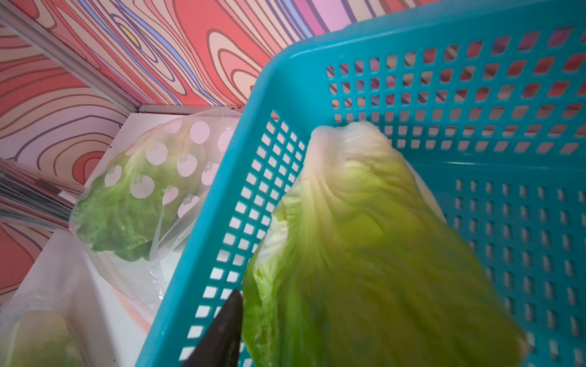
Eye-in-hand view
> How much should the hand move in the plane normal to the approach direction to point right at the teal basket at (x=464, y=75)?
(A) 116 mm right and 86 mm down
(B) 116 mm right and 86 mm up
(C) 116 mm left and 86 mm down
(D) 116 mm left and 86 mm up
(B) 116 mm right and 86 mm up
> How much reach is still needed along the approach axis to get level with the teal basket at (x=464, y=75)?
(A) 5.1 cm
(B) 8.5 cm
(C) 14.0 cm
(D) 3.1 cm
(B) 8.5 cm
